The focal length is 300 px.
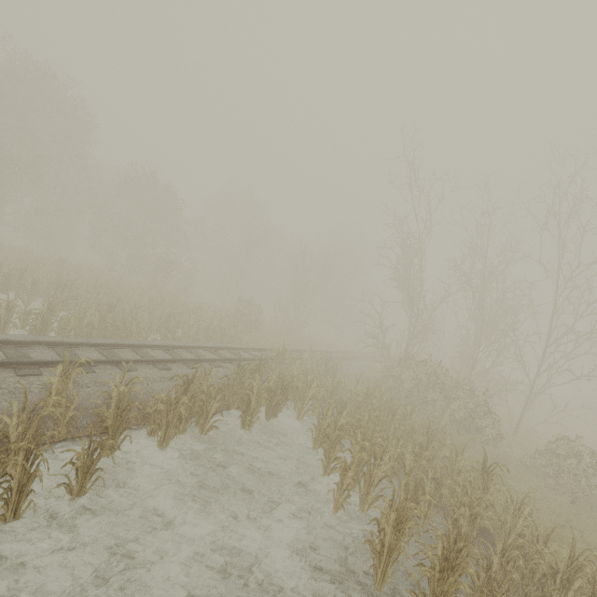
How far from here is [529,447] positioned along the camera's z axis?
1577 centimetres

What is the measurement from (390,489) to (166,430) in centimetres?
653

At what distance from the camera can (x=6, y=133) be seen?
887 inches

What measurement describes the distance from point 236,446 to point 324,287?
32799 millimetres

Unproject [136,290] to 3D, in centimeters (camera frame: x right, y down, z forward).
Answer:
(-1135, -56, 2094)

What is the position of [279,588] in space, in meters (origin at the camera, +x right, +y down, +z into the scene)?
(-0.32, 4.80, 4.95)

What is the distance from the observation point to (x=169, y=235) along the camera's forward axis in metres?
31.5

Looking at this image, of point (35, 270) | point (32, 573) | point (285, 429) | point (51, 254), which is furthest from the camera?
point (51, 254)

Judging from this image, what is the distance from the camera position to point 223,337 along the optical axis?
61.7 ft

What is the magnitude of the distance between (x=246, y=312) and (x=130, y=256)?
12521 mm

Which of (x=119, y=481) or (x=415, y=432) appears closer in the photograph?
(x=119, y=481)

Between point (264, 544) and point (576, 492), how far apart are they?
12.3 meters

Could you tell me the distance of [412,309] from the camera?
18625mm

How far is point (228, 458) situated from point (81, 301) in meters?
10.6

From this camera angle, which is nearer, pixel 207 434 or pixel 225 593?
pixel 225 593

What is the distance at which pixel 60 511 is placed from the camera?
17.0ft

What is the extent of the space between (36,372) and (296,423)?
8.03 m

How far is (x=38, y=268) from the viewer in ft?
55.8

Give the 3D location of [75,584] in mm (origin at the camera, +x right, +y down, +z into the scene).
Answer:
(-3137, 4015, 4191)

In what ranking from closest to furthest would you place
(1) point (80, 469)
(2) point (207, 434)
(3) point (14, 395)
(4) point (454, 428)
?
1. (1) point (80, 469)
2. (3) point (14, 395)
3. (2) point (207, 434)
4. (4) point (454, 428)

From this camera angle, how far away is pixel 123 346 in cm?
1098

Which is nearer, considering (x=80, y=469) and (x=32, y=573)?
(x=32, y=573)

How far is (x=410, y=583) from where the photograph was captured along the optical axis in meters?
5.75
